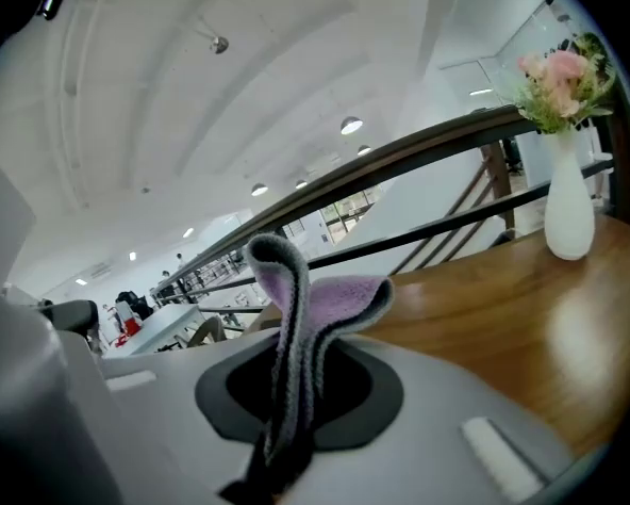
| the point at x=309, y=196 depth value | 47 cm. |
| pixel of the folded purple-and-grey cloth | x=298, y=306 |
